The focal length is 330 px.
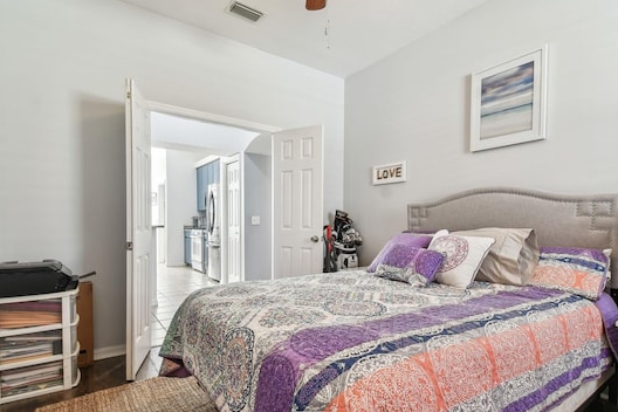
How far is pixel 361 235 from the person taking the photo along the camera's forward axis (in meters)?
4.14

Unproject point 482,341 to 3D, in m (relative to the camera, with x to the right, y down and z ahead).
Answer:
(0.64, 0.49, 1.13)

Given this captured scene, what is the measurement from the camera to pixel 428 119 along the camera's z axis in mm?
3315

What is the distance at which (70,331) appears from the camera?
239 centimetres

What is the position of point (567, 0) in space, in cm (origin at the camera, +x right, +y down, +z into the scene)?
(188, -149, 232)

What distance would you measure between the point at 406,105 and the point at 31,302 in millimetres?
3609

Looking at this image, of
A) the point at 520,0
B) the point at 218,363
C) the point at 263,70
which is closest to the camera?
the point at 218,363

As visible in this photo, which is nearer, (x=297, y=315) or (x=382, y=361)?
(x=382, y=361)

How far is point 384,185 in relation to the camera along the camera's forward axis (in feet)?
12.6

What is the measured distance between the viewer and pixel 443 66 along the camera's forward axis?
3201 mm

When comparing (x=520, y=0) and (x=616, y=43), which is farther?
(x=520, y=0)

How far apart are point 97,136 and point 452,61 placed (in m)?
3.26

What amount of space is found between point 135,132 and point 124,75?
865 millimetres

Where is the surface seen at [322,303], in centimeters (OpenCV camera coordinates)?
(7, 49, 162)

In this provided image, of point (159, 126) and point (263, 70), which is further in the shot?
point (159, 126)

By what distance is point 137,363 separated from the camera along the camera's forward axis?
2580 mm

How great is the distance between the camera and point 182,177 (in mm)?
8418

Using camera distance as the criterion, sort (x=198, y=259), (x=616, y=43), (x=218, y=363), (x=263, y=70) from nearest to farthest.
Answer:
1. (x=218, y=363)
2. (x=616, y=43)
3. (x=263, y=70)
4. (x=198, y=259)

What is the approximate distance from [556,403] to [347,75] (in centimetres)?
410

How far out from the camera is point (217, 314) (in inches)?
61.5

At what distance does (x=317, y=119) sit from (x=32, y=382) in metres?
3.62

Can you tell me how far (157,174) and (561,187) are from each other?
886 centimetres

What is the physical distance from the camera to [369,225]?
403 cm
